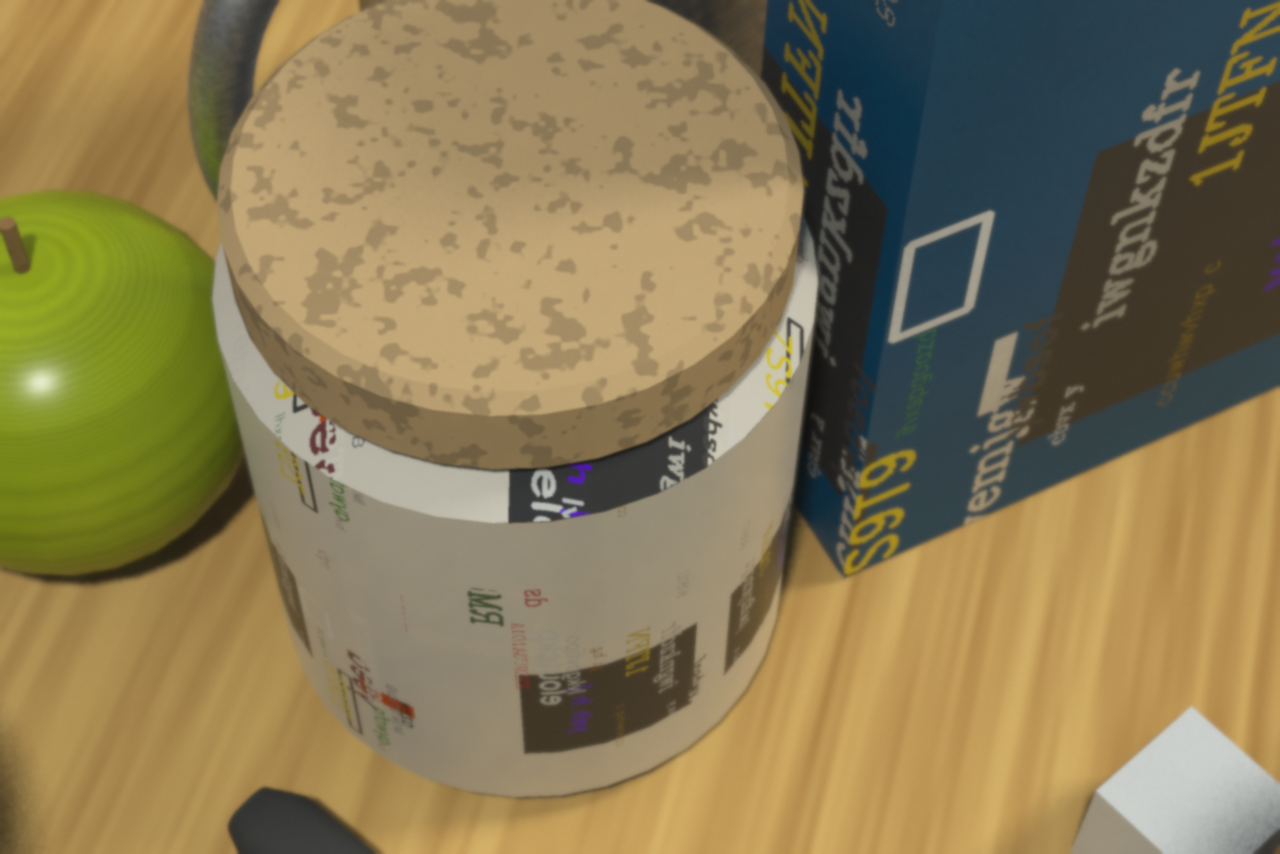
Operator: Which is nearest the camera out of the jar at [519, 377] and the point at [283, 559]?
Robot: the jar at [519, 377]
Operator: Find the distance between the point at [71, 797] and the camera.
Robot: roughly 33.0 cm
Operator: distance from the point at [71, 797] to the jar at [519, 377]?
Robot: roughly 12.6 cm
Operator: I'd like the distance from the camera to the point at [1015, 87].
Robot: roughly 26.9 cm
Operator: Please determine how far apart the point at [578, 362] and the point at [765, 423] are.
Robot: roughly 3.3 cm
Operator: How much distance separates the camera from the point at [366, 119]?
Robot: roughly 27.3 cm
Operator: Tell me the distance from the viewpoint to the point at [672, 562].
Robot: roughly 28.1 cm
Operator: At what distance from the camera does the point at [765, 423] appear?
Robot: roughly 27.4 cm
